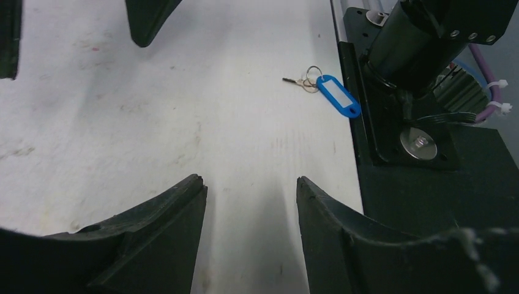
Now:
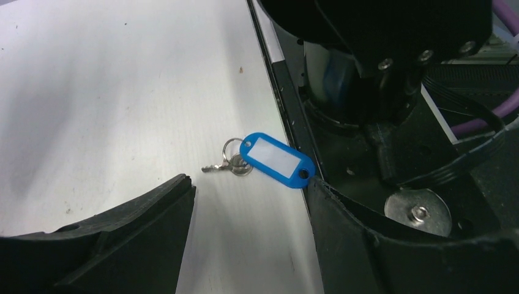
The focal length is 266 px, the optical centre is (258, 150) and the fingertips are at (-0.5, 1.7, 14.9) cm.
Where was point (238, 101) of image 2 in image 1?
[315, 52]
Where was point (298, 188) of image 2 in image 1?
[347, 116]
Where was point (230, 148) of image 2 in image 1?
[310, 73]
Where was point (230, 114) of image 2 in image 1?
[309, 56]
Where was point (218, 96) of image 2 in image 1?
[302, 44]
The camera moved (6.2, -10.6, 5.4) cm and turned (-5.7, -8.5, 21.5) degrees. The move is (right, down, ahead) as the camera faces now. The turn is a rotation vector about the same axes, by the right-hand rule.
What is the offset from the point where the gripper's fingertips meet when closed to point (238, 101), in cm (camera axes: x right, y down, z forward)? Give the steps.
In image 1: (315, 52)
Lens distortion: small
Corrected for the turn = (315, 52) rotated by (5.7, 8.5, -21.5) degrees = (311, -6)
Disparity in y = -6 − 101 = -107 px
Pixels from centre = -6 − 150 = -156 px
Depth = (focal length × move down − pixels from centre × move ahead) ÷ disparity = (266 × (-10.6) − (-156) × 5.4) ÷ (-107) = (-2819.6 − (-842.4)) ÷ (-107) = -1977.2 ÷ (-107) = 18.5 cm
Right of the camera = (x − centre x) × depth ÷ focal length = (238 − 258) × 18.5 ÷ 266 = -1.4 cm
Down from the camera = (y − centre y) × depth ÷ focal length = (101 − 150) × 18.5 ÷ 266 = -3.4 cm
From the fingertips = (right, down, depth) − fingertips = (-1.4, -3.4, 18.5) − (-0.5, 1.7, 14.9) = (-0.9, -5.1, 3.6) cm
Between the fingers? no
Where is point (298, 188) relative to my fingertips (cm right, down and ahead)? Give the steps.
In image 1: (347, 116)
Lens distortion: small
Corrected for the turn = (347, 116) rotated by (5.7, 8.5, -21.5) degrees = (369, 45)
Disparity in y = 45 − 188 = -143 px
Pixels from centre = 45 − 150 = -105 px
Depth = (focal length × move down − pixels from centre × move ahead) ÷ disparity = (266 × (-10.6) − (-105) × 5.4) ÷ (-143) = (-2819.6 − (-567)) ÷ (-143) = -2252.6 ÷ (-143) = 15.8 cm
Right of the camera = (x − centre x) × depth ÷ focal length = (298 − 258) × 15.8 ÷ 266 = 2.4 cm
Down from the camera = (y − centre y) × depth ÷ focal length = (188 − 150) × 15.8 ÷ 266 = 2.3 cm
From the fingertips = (right, down, depth) − fingertips = (2.4, 2.3, 15.8) − (-0.5, 1.7, 14.9) = (2.9, 0.6, 0.9) cm
Between the fingers? maybe
